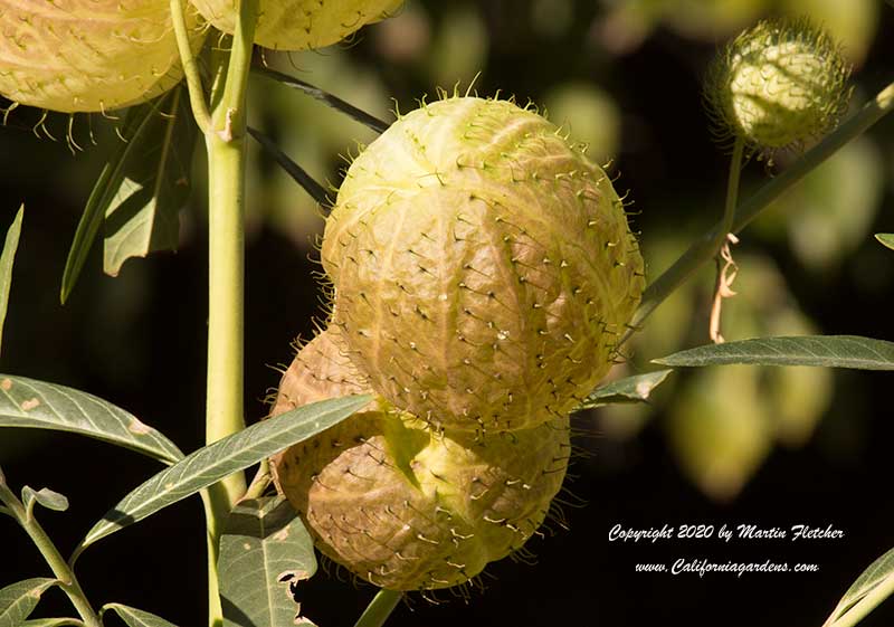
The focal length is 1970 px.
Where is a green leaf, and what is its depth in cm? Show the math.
Position in the image: (222, 462)
Edges: (79, 544), (368, 395)
Apparent size = sqrt((368 - 79)^2 + (544 - 395)^2) = 325 px
Real size: about 6.2 cm
Distance = focal length * real size / apparent size = 1970 * 6.2 / 325 = 37.6 cm
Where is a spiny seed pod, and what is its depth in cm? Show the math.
Position in the image: (479, 265)
Edges: (426, 107), (533, 423)
Apparent size = sqrt((533 - 426)^2 + (423 - 107)^2) = 334 px
Real size: about 6.2 cm
Distance = focal length * real size / apparent size = 1970 * 6.2 / 334 = 36.6 cm
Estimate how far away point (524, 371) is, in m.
0.364
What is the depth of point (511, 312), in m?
0.362
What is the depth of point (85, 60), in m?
0.396
